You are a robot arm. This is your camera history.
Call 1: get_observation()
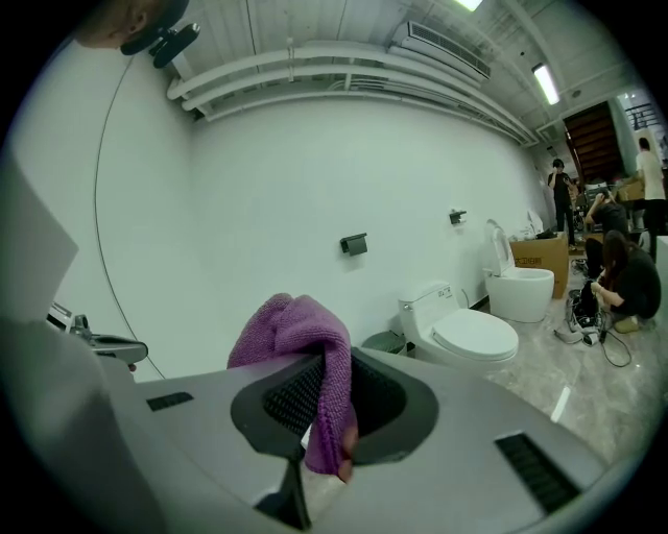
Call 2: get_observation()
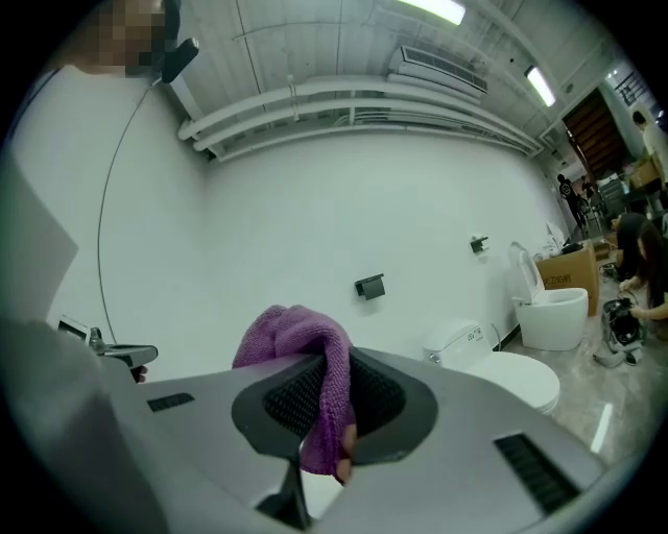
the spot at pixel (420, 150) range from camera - 136.5 cm
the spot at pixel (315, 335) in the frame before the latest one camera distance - 9.0 cm
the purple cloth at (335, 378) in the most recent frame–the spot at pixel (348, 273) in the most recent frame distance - 101.1 cm
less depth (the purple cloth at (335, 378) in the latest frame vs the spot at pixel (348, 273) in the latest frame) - the purple cloth at (335, 378) in the latest frame
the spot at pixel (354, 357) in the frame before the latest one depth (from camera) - 9.1 cm
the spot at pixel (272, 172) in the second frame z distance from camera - 121.5 cm
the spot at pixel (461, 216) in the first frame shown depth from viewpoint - 134.8 cm
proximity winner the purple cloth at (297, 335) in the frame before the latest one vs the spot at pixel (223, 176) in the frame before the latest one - the purple cloth at (297, 335) in the frame before the latest one
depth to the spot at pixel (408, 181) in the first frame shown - 126.2 cm
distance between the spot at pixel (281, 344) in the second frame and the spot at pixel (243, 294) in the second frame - 112.6 cm
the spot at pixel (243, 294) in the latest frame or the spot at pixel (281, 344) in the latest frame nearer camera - the spot at pixel (281, 344) in the latest frame
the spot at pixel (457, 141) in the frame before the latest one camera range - 138.7 cm
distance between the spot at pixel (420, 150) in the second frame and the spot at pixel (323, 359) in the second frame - 206.5 cm
